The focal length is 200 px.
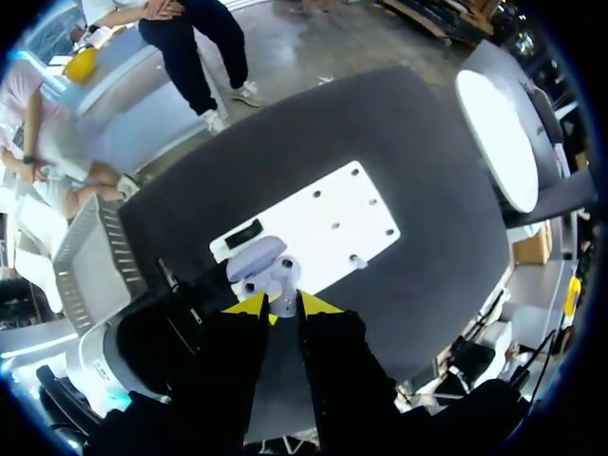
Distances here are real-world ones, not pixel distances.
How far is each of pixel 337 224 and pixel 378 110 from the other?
26.4cm

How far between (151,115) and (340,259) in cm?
165.9

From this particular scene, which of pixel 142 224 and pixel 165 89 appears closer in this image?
pixel 142 224

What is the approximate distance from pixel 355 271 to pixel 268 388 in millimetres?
281

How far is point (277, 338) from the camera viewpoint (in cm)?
30.0

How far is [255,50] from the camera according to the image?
1.153 meters

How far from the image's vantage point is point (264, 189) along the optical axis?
1.083 feet

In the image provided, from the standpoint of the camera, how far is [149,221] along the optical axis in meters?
0.323

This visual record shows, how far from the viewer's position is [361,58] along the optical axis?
1.143 meters

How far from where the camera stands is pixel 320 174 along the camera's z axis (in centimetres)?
33.3

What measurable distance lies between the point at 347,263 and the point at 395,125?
0.975 ft

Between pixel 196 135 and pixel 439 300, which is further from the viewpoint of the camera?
pixel 196 135

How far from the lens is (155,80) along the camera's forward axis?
1.159 meters

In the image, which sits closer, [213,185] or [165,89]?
[213,185]

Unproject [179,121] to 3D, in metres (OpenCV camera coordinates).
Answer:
(-0.773, -0.692, 1.093)

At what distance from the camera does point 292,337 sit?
300 mm

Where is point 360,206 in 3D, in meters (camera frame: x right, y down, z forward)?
(0.113, -0.026, 0.320)
